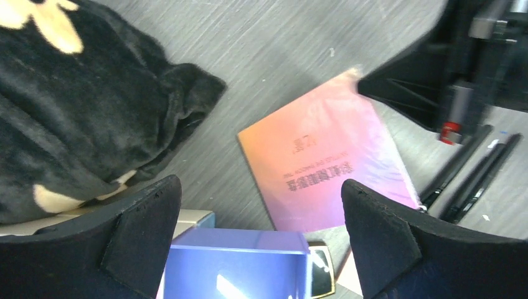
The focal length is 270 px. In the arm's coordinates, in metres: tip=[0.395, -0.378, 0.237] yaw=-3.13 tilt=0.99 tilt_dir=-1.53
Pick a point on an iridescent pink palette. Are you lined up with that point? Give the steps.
Iridescent pink palette: pixel (319, 143)
Where the gripper would land if lowered vertically: (267, 183)
Gap right in the picture ≈ 0.056 m
Gap up in the picture ≈ 0.042 m
Picture right, in the arm's axes = (cos(yaw), sin(yaw)) = (cos(-3.13), sin(-3.13)) = (-1.000, -0.012)
Picture up, in the arm's axes = (-sin(yaw), cos(yaw)) = (0.012, -1.000)
Move = gap right × picture right + gap up × picture up = 0.056 × (-1.000, -0.012) + 0.042 × (0.012, -1.000) = (-0.055, -0.043) m
Target = tip + move = (0.395, -0.378) + (-0.055, -0.043) = (0.340, -0.421) m
Distance to move = √((-0.055)² + (-0.043)²) = 0.070 m
Lined up (within 0.02 m)? 0.070 ≥ 0.02, so no
